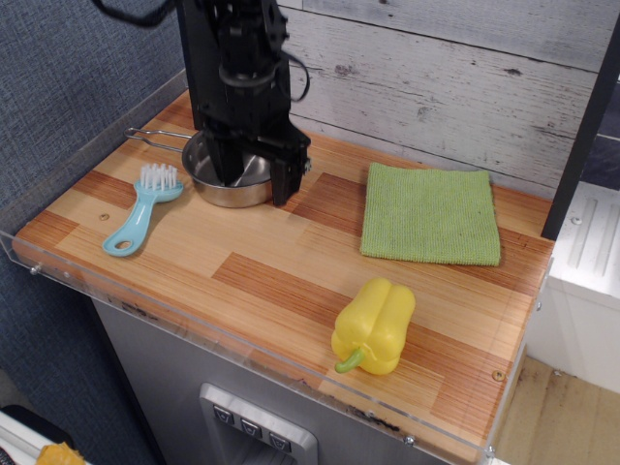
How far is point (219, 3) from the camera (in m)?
0.380
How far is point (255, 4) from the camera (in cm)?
37.5
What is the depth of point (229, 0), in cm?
36.6
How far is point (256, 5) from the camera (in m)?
0.377
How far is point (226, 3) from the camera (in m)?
0.377
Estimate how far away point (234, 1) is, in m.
0.366
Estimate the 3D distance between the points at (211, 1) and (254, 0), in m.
0.028
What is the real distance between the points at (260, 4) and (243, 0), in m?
0.026
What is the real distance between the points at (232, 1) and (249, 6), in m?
0.013
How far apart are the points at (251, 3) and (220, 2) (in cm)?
2.3
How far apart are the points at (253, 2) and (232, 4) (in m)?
0.015
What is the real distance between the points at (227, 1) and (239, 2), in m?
0.009
